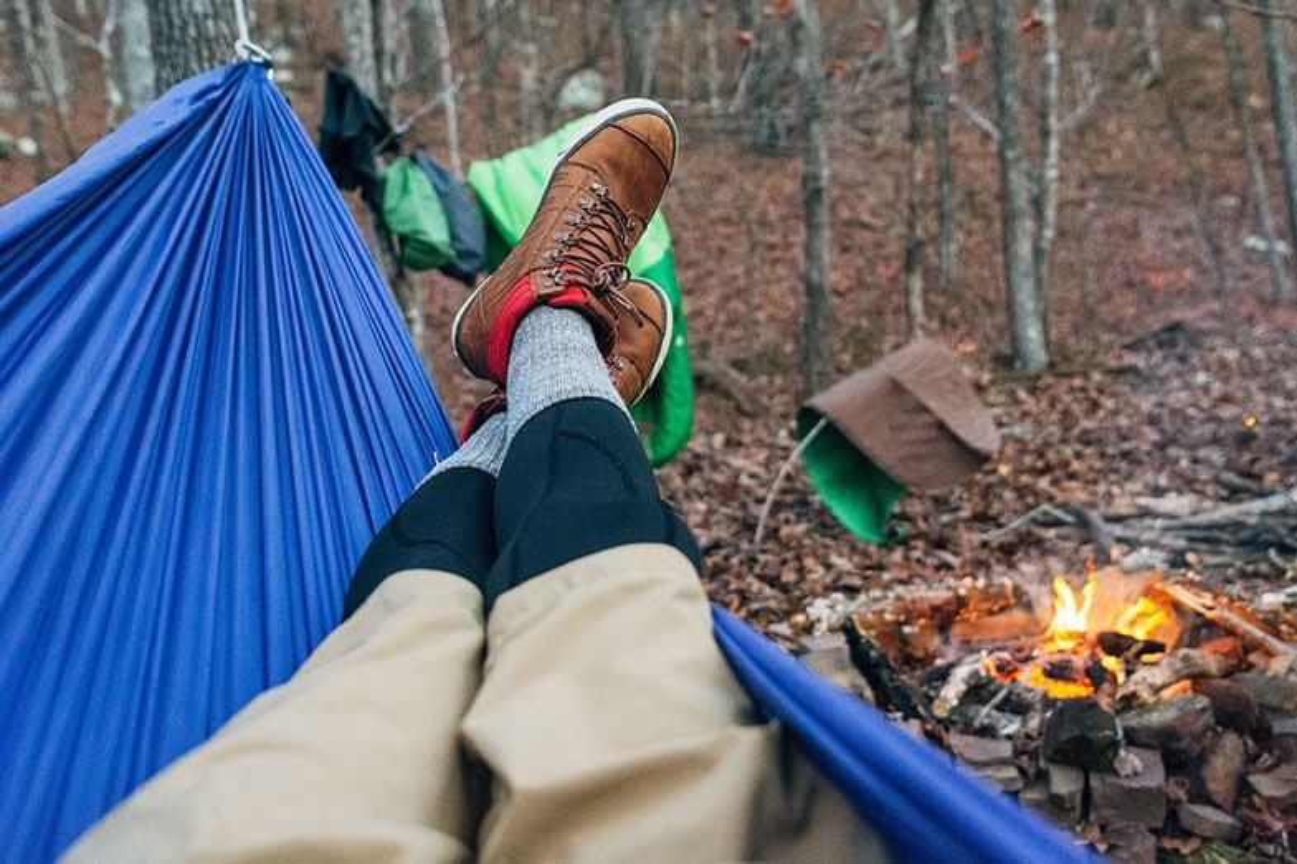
Next, the distance between the burning log @ x=1225, y=618 and the firewood @ x=1168, y=676. [m] About 0.25 meters.
I'd like the real length of the gray rock @ x=1172, y=724, please. [m] About 0.15 meters.
What is the distance between the camera and the firewood @ x=1168, y=676, in m? About 2.24 meters.
